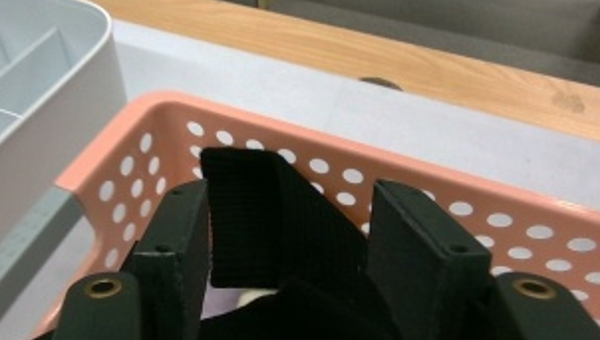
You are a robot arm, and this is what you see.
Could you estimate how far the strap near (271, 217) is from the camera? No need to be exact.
Somewhere near 186mm.
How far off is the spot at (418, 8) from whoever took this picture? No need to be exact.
Its depth is about 1546mm.
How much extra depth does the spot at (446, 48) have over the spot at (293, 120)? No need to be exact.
1101mm.
